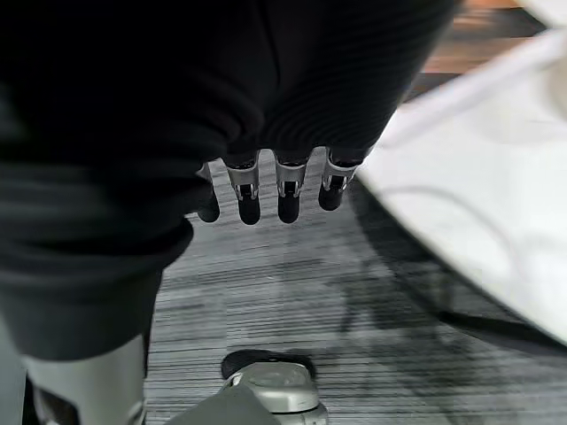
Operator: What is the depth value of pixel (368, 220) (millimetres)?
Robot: ~582 mm.
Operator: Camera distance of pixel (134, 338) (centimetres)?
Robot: ~6.2 cm.
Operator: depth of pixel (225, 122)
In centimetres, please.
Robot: ~6.4 cm.
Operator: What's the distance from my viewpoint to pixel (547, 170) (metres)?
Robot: ~0.186 m.
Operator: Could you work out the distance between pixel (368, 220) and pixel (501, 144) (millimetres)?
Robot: ~391 mm.
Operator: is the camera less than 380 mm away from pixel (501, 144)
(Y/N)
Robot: Y.
